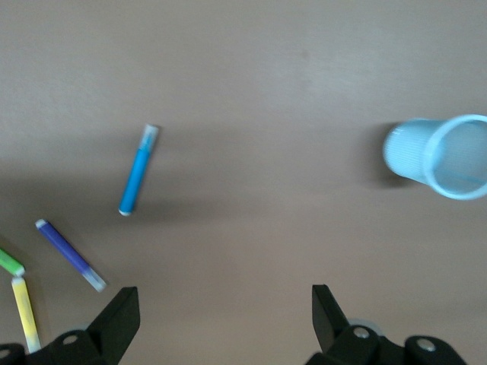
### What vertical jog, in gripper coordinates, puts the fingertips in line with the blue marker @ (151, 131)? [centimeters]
10.3 up

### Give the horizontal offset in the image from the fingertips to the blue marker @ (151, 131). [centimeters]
11.3 to the left

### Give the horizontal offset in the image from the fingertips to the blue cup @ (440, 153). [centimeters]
27.7 to the right

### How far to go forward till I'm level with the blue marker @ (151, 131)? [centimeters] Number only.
24.3

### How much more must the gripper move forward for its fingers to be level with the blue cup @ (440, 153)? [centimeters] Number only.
23.9

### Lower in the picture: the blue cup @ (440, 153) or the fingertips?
the fingertips

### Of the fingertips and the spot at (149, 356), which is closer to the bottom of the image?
the spot at (149, 356)

